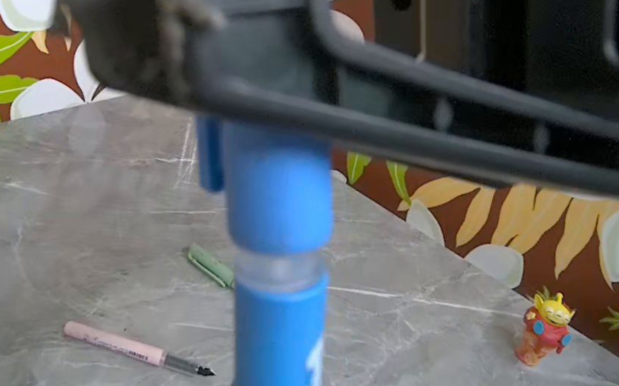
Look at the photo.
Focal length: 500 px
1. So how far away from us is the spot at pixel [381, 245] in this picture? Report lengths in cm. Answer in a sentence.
In camera coordinates, the spot at pixel [381, 245] has a depth of 62.5 centimeters.
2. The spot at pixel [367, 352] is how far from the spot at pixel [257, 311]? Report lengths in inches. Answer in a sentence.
Measured in 3D, the distance from the spot at pixel [257, 311] to the spot at pixel [367, 352] is 17.4 inches.
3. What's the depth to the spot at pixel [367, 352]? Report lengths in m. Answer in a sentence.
The distance from the camera to the spot at pixel [367, 352] is 0.482 meters.
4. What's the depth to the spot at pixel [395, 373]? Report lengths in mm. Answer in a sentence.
The range from the camera to the spot at pixel [395, 373] is 473 millimeters.
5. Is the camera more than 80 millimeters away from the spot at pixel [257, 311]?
no
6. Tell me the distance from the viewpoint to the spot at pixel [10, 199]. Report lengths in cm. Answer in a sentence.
Seen from the camera, the spot at pixel [10, 199] lies at a depth of 48.7 centimeters.
